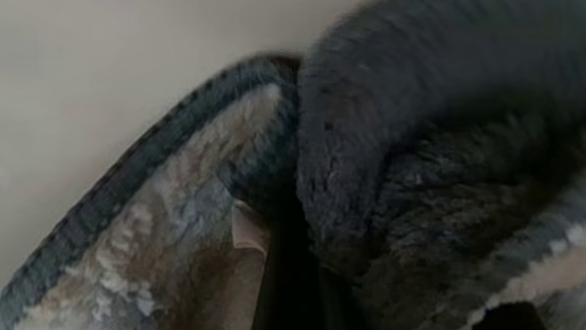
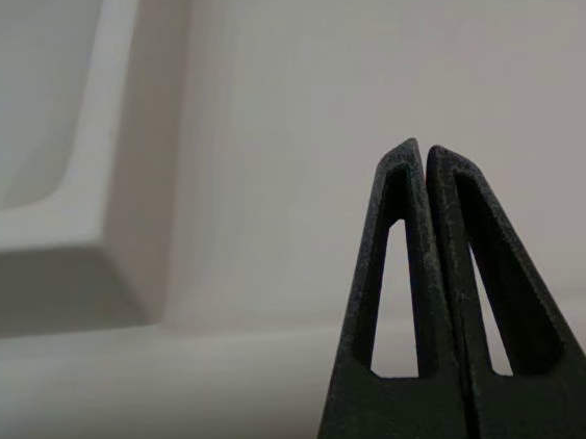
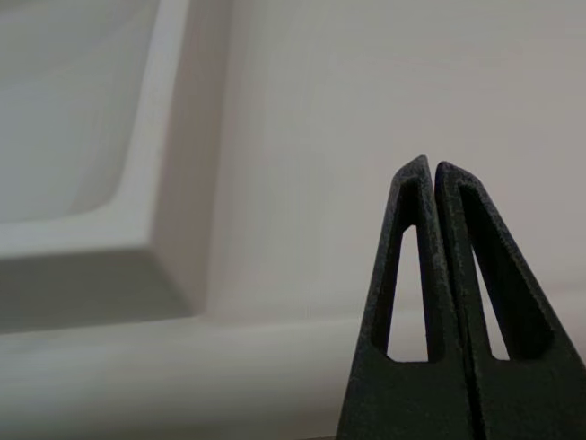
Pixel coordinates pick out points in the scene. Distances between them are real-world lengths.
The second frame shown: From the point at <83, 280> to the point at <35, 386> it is 4.7 centimetres.
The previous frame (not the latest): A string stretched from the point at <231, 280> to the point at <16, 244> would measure 8.7 centimetres.
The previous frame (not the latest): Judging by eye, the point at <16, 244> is 19.6 centimetres from the camera.
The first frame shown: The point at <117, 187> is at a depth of 14.0 centimetres.
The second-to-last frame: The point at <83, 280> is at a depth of 21.2 centimetres.
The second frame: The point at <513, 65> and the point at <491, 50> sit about 1.5 centimetres from each other.
